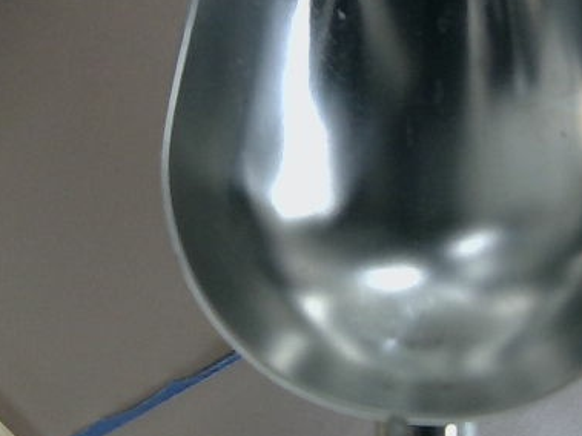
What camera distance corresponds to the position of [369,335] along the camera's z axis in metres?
0.14

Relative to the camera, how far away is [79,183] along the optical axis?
0.37m

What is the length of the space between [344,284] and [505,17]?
0.07m

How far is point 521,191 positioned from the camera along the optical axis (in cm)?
14.2

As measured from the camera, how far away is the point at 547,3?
14.2cm

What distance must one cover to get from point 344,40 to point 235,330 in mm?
63

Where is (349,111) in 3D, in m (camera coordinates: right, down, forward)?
(0.012, -0.022, 0.147)

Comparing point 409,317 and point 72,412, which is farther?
point 72,412

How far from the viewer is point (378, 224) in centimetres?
14.4

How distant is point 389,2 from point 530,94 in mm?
36

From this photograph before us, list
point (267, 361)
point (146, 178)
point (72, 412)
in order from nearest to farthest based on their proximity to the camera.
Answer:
1. point (267, 361)
2. point (146, 178)
3. point (72, 412)

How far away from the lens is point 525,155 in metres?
0.14

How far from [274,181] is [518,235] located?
5.1 centimetres

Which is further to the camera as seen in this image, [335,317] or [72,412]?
[72,412]

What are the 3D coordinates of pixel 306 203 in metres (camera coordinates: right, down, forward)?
(0.003, -0.003, 0.146)

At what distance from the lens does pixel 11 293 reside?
1.260 feet

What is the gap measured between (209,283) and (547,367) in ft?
0.22

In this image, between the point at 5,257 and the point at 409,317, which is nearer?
the point at 409,317

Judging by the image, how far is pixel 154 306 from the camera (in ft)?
1.31

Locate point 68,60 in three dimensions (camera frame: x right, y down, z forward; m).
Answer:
(-0.107, -0.076, 0.349)

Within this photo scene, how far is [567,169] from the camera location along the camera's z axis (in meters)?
0.14

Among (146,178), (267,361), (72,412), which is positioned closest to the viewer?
(267,361)
